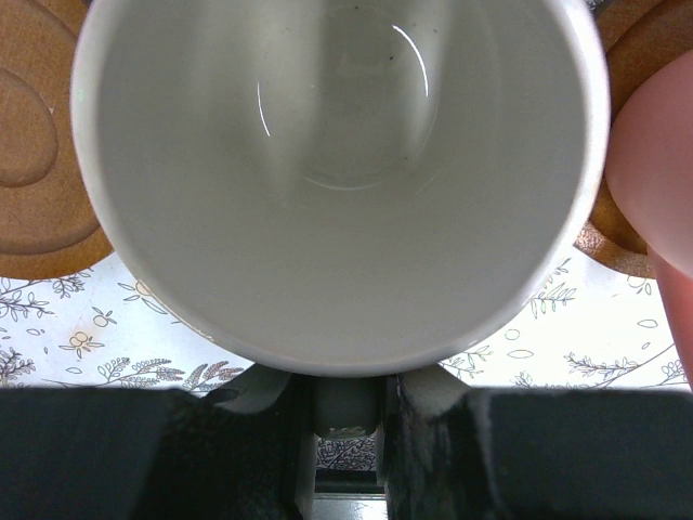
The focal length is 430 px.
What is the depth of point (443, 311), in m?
0.088
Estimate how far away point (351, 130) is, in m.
0.142
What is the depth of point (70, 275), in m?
0.172
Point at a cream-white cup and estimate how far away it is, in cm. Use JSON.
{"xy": [336, 163], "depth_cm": 14.5}
